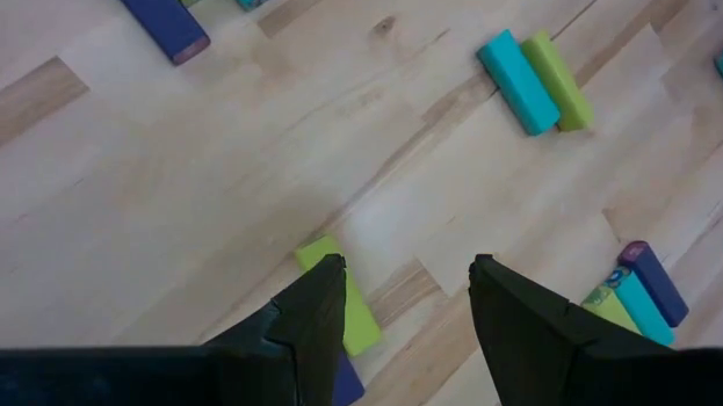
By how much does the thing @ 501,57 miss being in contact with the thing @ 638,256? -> About 124 millimeters
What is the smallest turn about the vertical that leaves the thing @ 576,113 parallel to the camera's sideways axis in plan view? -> About 53°
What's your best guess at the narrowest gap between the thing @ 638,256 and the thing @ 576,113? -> About 108 millimeters
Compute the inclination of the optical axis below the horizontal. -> About 76°
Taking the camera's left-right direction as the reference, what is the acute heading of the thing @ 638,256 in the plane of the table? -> About 50°
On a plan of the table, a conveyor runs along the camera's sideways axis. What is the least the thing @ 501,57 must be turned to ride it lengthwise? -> About 52°
